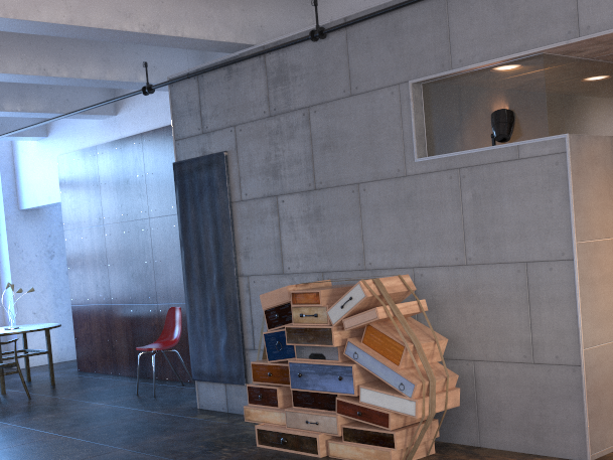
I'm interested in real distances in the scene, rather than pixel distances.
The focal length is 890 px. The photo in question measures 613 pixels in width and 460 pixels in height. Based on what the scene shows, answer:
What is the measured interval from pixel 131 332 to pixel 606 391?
7.25 metres

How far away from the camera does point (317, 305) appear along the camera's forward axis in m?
6.48

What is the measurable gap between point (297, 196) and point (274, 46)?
128 cm

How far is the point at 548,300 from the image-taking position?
5.97 meters

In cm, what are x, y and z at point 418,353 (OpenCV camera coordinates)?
(76, 84, 602)

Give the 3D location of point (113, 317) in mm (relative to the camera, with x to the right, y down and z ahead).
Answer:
(-2645, 1198, 12094)

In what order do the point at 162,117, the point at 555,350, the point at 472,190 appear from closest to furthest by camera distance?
the point at 555,350 < the point at 472,190 < the point at 162,117

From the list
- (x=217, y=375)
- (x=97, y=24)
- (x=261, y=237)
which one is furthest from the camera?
(x=217, y=375)

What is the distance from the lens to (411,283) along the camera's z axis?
646 centimetres

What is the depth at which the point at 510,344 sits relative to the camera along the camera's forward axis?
6.20m

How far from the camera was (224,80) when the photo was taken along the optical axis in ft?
27.5

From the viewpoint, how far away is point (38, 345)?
46.3 ft

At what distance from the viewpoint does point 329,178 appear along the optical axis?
24.4ft

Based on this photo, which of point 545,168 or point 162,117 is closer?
point 545,168

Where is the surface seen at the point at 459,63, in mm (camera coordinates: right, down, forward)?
(1077, -1167, 6415)

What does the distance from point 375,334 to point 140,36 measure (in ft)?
11.2

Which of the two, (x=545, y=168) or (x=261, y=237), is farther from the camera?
(x=261, y=237)

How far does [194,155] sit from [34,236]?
251 inches

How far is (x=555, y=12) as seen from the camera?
585cm

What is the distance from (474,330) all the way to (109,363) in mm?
7140

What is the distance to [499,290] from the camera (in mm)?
6248

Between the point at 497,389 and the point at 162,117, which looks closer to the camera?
the point at 497,389

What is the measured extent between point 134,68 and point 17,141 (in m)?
5.05
